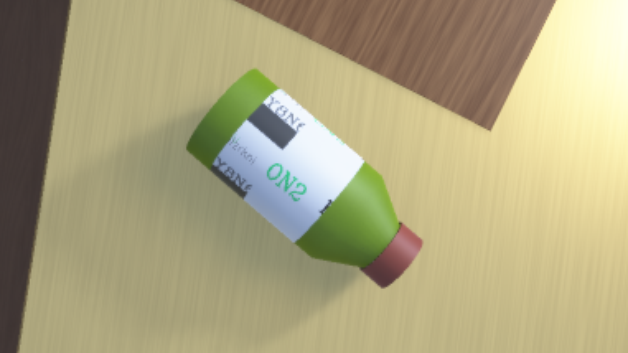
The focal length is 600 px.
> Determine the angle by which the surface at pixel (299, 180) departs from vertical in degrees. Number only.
85
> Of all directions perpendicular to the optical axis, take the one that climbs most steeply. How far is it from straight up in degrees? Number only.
87
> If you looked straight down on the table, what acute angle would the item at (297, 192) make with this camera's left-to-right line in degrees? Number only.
41
